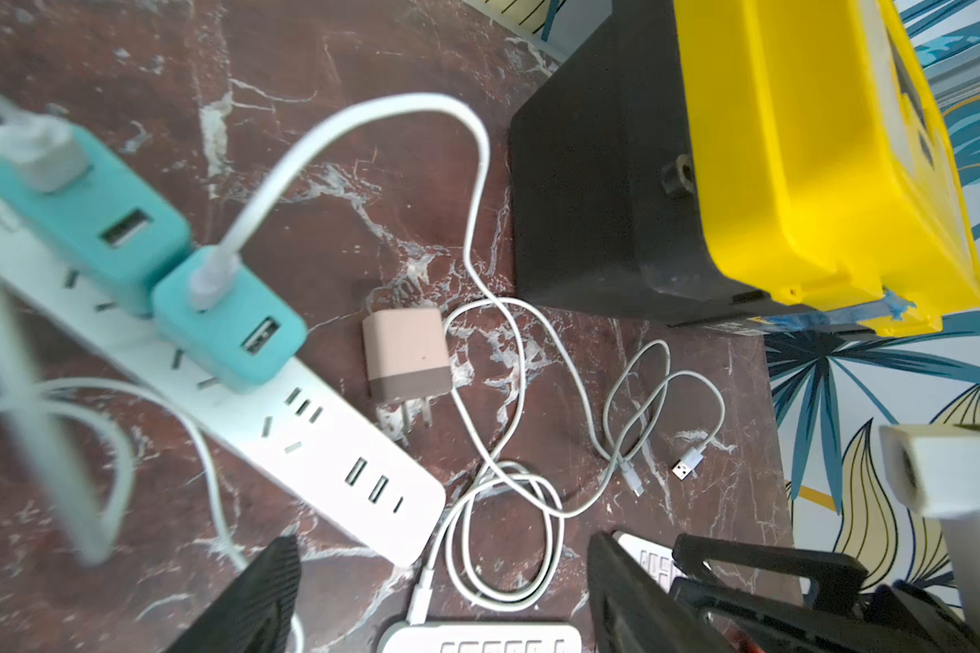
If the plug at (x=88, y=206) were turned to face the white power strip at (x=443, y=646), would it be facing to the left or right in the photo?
Right.
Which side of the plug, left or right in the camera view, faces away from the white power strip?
Left.
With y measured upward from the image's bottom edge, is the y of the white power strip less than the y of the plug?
Yes.
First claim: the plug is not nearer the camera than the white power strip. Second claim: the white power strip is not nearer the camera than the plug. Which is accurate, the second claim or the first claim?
The second claim.
